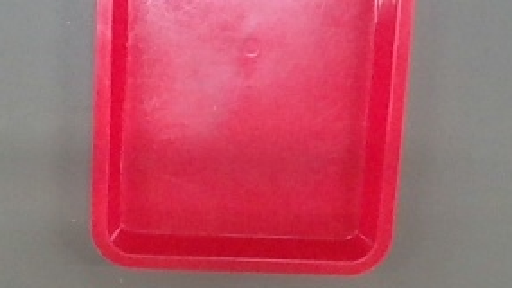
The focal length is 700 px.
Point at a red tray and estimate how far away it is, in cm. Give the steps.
Location: (254, 17)
Opposite edges: (97, 68), (405, 83)
Apparent size = √((405 − 97)² + (83 − 68)²) = 308 px
Physical size ≈ 26.0 cm
Distance = focal length × physical size ÷ apparent size = 700 × 26.0 ÷ 308 = 59.1 cm
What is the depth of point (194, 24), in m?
0.606
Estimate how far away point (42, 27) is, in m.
0.606
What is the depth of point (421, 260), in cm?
64.5
